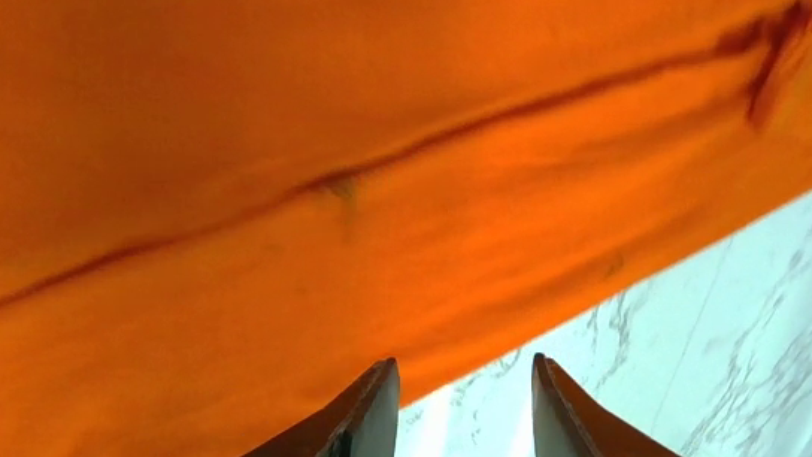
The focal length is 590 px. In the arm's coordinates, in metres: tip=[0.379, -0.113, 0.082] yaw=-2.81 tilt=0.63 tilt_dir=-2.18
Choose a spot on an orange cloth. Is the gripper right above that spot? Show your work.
Orange cloth: at (285, 162)
Going straight down, the gripper lands at: (364, 267)
Offset right in the picture ≈ -0.022 m
Offset up in the picture ≈ 0.041 m
Picture right, in the arm's axes = (cos(yaw), sin(yaw)) = (cos(-2.81), sin(-2.81)) = (-0.946, -0.326)
Picture up, in the arm's axes = (-sin(yaw), cos(yaw)) = (0.326, -0.946)
Move = offset right * picture right + offset up * picture up = -0.022 * (-0.946, -0.326) + 0.041 * (0.326, -0.946) = (0.034, -0.032) m
Target = tip + move = (0.379, -0.113) + (0.034, -0.032) = (0.413, -0.145) m
Distance to move = sqrt(0.034^2 + (-0.032)^2) = 0.047 m
Lined up (within 0.02 m)? 0.047 >= 0.02, so no
